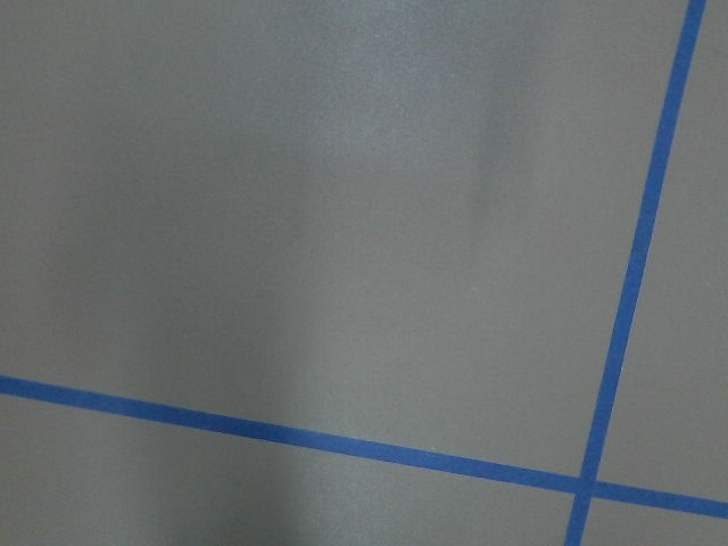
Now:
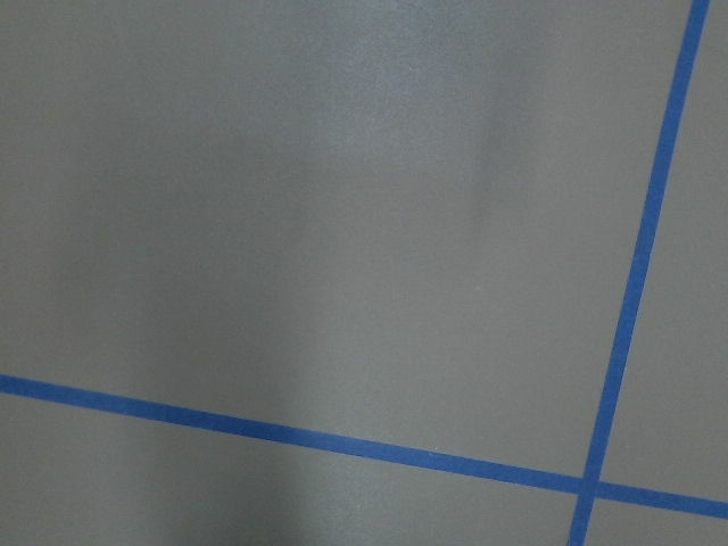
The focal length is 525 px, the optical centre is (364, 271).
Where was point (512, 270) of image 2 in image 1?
[509, 269]
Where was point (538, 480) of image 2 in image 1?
[535, 480]
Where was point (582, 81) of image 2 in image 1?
[579, 80]
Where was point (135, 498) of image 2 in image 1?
[131, 499]
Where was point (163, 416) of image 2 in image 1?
[159, 416]
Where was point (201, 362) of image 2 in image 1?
[198, 362]
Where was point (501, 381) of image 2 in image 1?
[498, 381]
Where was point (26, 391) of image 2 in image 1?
[22, 391]
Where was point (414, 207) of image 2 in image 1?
[411, 206]
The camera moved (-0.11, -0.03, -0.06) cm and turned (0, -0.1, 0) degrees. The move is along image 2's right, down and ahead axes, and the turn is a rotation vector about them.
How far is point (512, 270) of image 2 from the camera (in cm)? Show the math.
In image 1: (509, 269)
Lens distortion: small
Corrected for the turn = (509, 269) rotated by (0, 0.1, 0) degrees = (510, 269)
Shift in x = 510 - 512 = -2 px, too small to triangulate
Estimated depth ≈ 29.7 cm
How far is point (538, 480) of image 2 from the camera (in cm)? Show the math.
In image 1: (535, 480)
Lens distortion: small
Corrected for the turn = (535, 480) rotated by (0, 0.1, 0) degrees = (536, 480)
Shift in x = 536 - 538 = -2 px, too small to triangulate
Estimated depth ≈ 30.5 cm
